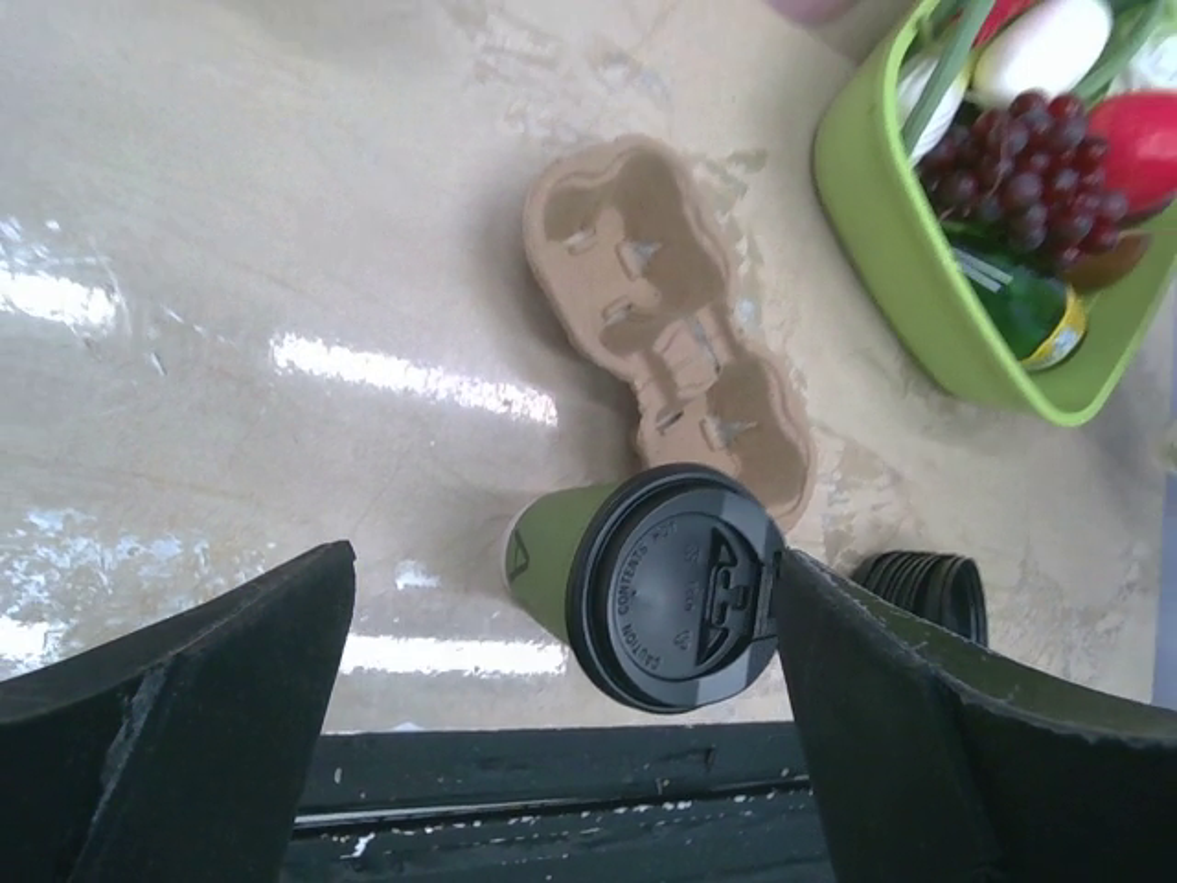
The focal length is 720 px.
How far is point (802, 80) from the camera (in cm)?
44.9
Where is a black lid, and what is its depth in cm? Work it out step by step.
Pixel: (675, 569)
Opposite edges: (663, 712), (685, 465)
Apparent size = √((685 - 663)² + (712 - 465)²) = 248 px
True size ≈ 8.8 cm
Depth = focal length · true size / apparent size = 720 · 8.8 / 248 = 25.5 cm
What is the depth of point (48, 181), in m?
0.259
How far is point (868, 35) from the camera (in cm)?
47.7
